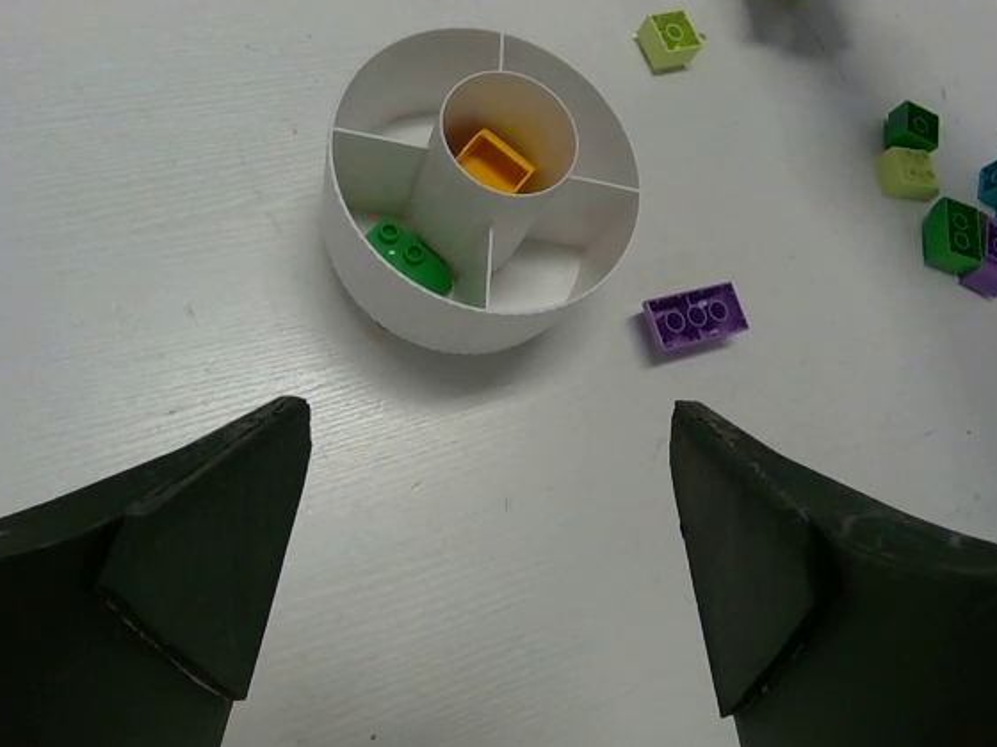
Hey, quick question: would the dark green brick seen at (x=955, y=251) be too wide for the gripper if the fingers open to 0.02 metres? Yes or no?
Yes.

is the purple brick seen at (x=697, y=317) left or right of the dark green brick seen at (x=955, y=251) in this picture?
left

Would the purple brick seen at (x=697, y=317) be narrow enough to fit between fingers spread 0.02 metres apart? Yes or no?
No.

